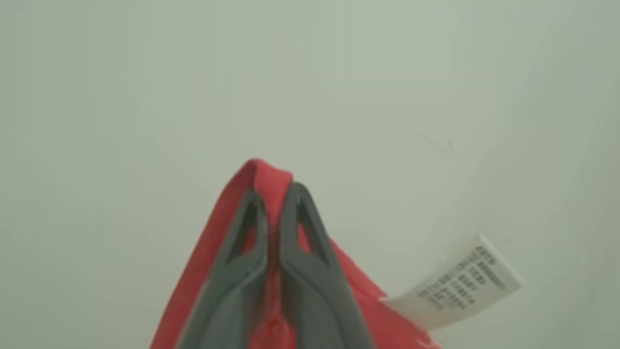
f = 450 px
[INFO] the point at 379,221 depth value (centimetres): 58
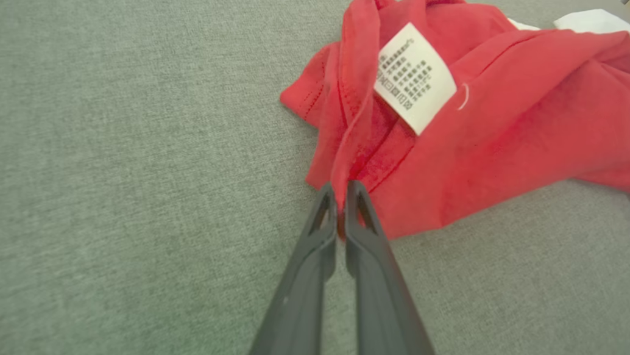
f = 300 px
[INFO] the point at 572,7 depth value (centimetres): 34
